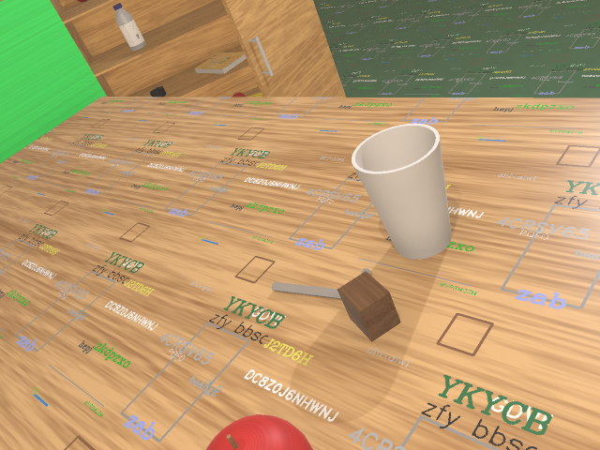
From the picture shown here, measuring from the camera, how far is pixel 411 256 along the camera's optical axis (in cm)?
48.5

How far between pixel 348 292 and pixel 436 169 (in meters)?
0.115

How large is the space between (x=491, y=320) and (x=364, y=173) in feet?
0.462

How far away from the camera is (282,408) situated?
1.350 feet

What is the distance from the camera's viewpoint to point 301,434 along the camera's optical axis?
13.26 inches

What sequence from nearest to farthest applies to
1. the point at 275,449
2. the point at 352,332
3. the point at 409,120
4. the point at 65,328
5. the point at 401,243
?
1. the point at 275,449
2. the point at 352,332
3. the point at 401,243
4. the point at 65,328
5. the point at 409,120

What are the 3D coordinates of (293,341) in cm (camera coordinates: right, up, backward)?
(-0.5, -9.3, -46.0)

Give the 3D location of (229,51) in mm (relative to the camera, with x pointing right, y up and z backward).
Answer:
(-281, 691, -2286)

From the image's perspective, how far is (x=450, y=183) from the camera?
55.4 cm

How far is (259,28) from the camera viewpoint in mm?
1778

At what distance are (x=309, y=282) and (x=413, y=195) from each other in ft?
0.427

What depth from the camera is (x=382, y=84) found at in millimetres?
2452

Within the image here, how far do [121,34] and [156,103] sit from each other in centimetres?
126.1

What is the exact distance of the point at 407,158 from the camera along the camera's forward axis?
0.487 m

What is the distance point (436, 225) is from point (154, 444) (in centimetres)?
27.5

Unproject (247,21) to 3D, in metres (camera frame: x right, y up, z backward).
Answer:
(-0.160, 0.614, -1.733)

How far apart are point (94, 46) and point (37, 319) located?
71.05 inches

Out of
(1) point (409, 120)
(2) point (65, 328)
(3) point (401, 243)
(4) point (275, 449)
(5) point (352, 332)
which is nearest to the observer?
(4) point (275, 449)

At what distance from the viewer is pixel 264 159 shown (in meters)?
0.737

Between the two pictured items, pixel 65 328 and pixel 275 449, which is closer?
pixel 275 449

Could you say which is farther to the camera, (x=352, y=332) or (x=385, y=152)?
(x=385, y=152)

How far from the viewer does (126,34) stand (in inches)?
77.99

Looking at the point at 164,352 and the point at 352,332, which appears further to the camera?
the point at 164,352
